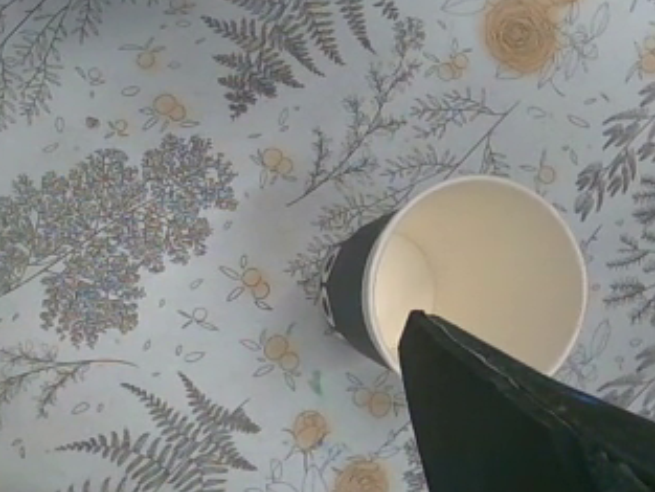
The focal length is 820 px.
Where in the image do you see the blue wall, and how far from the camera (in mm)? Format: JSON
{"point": null, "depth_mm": null}

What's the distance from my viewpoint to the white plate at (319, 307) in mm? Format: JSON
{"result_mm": null}

